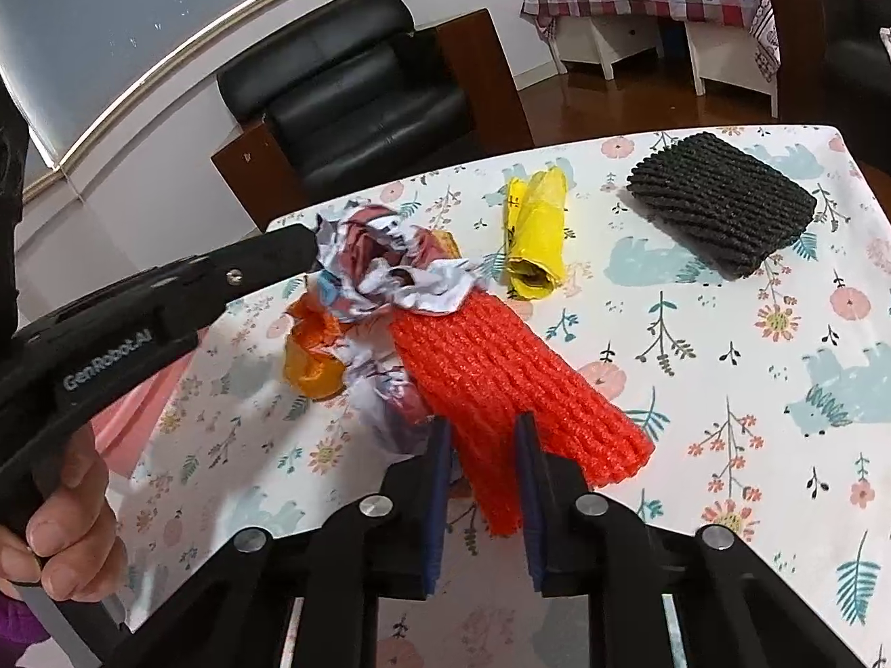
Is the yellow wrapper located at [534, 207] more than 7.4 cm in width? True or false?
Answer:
false
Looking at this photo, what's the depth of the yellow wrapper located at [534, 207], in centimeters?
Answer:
21.8 cm
